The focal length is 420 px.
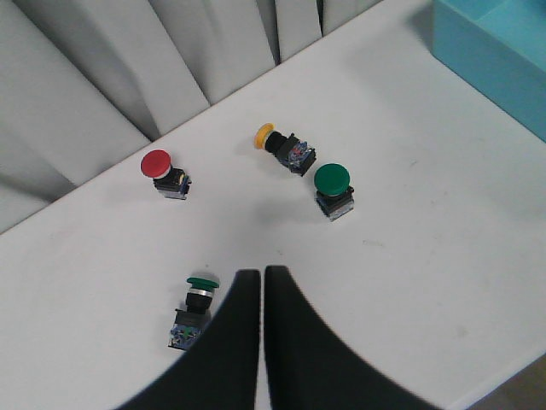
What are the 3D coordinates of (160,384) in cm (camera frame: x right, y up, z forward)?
(-1.7, -3.0, 6.5)

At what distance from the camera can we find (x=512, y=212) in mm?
464

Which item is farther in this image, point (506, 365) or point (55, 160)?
point (55, 160)

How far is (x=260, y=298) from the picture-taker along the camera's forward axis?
10.0cm

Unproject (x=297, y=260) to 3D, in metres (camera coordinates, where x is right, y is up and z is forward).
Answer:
(0.028, -0.088, 0.493)

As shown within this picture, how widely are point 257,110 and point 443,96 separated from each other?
25.3 centimetres

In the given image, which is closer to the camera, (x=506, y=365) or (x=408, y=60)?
(x=506, y=365)

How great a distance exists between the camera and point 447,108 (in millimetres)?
541

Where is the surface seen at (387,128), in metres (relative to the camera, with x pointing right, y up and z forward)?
(0.149, 0.075, 0.547)

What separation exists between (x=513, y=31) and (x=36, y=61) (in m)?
0.586

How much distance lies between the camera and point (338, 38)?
0.638 m

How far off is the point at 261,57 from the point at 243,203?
221 millimetres

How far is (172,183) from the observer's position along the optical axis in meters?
0.536

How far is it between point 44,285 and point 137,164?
201 millimetres

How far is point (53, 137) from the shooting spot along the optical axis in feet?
1.712

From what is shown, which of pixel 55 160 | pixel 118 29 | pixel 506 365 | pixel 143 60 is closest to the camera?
pixel 506 365

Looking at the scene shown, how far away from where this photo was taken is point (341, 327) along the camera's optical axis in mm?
450

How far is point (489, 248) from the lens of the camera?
17.79 inches

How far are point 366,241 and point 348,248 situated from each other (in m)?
0.022

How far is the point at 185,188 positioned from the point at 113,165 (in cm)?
14.0

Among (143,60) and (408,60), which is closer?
(143,60)

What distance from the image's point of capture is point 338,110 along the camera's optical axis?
22.74 inches

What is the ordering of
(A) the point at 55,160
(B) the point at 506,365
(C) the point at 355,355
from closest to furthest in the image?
(C) the point at 355,355, (B) the point at 506,365, (A) the point at 55,160
